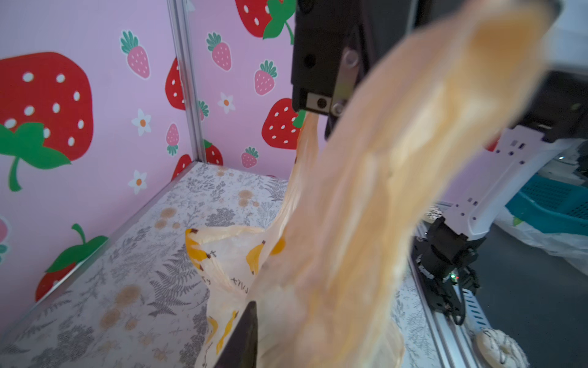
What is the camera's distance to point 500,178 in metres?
0.34

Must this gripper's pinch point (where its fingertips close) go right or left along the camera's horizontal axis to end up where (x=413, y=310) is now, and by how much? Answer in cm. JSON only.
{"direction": "right", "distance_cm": 27.5}

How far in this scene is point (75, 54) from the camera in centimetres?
37.5

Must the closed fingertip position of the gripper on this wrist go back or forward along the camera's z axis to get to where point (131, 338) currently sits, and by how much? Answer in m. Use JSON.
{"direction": "forward", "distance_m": 0.250}

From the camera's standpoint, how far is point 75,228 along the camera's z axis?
0.43 meters

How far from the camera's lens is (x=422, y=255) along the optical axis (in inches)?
19.94

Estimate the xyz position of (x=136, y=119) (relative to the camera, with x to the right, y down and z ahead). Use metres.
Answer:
(-0.381, -0.177, 0.527)

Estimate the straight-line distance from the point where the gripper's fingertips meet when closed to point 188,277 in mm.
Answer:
414

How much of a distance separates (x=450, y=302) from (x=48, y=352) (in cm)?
73.5

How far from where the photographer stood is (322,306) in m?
0.08

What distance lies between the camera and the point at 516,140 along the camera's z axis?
31.7 cm

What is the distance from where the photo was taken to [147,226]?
52.2 cm

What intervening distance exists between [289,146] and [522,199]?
732 mm

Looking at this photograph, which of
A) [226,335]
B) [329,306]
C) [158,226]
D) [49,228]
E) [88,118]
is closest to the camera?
[329,306]

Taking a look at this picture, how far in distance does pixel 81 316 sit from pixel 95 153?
298mm

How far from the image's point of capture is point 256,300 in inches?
3.63

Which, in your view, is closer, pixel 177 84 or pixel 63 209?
pixel 63 209

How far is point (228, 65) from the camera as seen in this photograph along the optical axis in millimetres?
632

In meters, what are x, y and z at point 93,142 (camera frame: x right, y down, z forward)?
(-0.405, -0.101, 0.435)

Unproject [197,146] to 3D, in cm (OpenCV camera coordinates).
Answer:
(-33.7, -16.8, 79.1)

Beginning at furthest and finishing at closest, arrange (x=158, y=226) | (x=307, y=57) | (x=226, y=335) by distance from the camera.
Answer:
(x=158, y=226) → (x=226, y=335) → (x=307, y=57)

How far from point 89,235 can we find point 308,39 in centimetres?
59.4

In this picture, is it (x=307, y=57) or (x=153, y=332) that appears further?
(x=153, y=332)

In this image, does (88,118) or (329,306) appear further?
(88,118)

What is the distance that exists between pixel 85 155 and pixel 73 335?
31.0 cm

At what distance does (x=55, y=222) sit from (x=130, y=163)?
0.624ft

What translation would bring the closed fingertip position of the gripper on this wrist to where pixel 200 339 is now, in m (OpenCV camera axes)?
(-0.146, 0.185, 0.260)
